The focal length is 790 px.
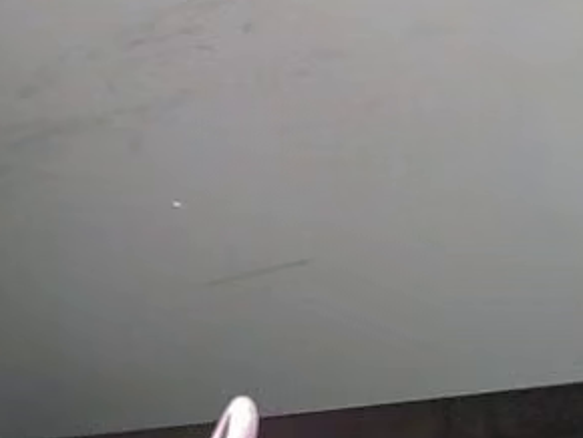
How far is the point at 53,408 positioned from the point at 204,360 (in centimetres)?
22.7

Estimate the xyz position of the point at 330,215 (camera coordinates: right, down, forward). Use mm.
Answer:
(34, -3, 745)

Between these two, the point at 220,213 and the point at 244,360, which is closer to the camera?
the point at 220,213

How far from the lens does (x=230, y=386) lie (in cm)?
86.2

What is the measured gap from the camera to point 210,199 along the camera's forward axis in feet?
2.50

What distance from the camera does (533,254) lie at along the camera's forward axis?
0.72 m

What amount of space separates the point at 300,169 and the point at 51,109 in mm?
252

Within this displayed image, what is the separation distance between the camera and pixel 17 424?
96.9cm

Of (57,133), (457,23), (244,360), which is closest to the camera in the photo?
(457,23)

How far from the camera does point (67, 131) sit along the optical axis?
0.76 meters

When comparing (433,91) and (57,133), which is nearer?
(433,91)

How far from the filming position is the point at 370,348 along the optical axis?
80.2cm

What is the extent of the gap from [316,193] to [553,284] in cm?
22.2

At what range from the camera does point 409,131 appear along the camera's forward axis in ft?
2.28

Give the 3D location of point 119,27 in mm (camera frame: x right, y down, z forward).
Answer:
(-156, -175, 702)

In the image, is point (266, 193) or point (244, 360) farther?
point (244, 360)

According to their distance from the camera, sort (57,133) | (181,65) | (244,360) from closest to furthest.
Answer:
(181,65), (57,133), (244,360)

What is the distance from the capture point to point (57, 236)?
822mm

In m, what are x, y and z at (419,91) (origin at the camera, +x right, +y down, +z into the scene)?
(0.105, -0.107, 0.679)

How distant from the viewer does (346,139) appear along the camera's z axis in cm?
70.9

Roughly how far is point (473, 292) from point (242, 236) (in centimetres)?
22.0

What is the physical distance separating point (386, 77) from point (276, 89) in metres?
0.10

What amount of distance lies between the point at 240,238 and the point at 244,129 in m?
0.11
